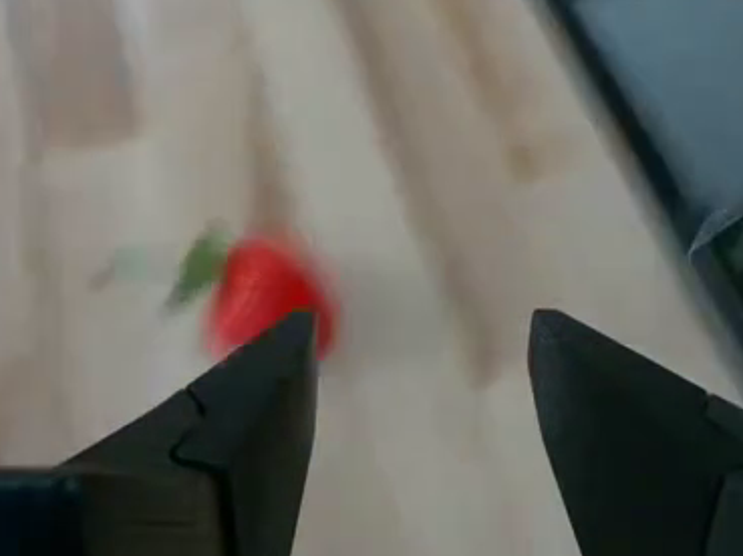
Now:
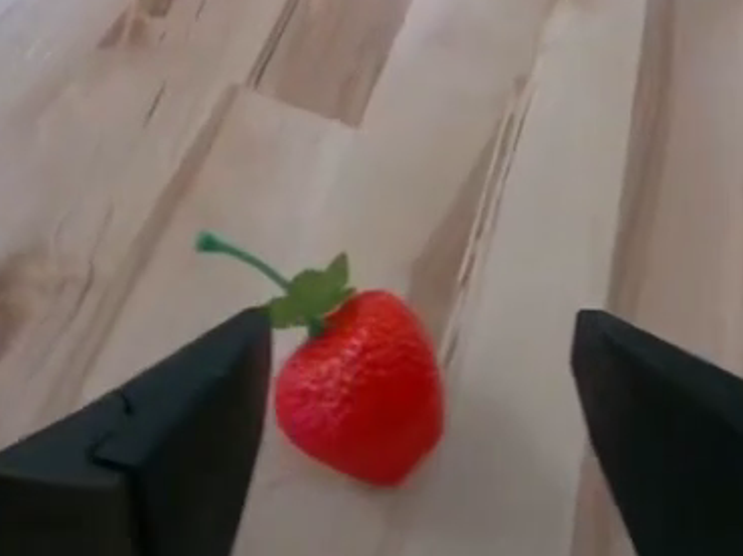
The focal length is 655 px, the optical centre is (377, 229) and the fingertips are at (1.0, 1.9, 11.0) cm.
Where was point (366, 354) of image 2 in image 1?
[265, 281]
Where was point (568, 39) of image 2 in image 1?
out of view
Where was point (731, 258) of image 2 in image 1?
[453, 81]
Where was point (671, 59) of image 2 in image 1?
out of view
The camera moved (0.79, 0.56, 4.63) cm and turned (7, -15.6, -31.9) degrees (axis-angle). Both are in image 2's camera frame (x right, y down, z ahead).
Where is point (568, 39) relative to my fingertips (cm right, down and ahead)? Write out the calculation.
In image 1: out of view, so can't triangulate
Depth ≈ 23.4 cm
Right of the camera = (x − centre x) × depth ÷ focal length = (568 − 377) × 23.4 ÷ 655 = 6.8 cm
Down from the camera = (y − centre y) × depth ÷ focal length = (39 − 229) × 23.4 ÷ 655 = -6.8 cm
From the fingertips = (right, down, depth) − fingertips = (6.8, -6.8, 23.4) − (1.0, 1.9, 11.0) = (5.8, -8.7, 12.4) cm
Would the fingertips close on that exact spot? no
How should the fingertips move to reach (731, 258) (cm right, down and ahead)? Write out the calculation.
In image 1: (453, 81)
Lens distortion: too large to triangulate
Depth ≈ 19.3 cm
Right of the camera = (x − centre x) × depth ÷ focal length = (731 − 377) × 19.3 ÷ 655 = 10.4 cm
Down from the camera = (y − centre y) × depth ÷ focal length = (258 − 229) × 19.3 ÷ 655 = 0.9 cm
From the fingertips = (right, down, depth) − fingertips = (10.4, 0.9, 19.3) − (1.0, 1.9, 11.0) = (9.4, -1.0, 8.3) cm
Would the fingertips close on that exact spot? no
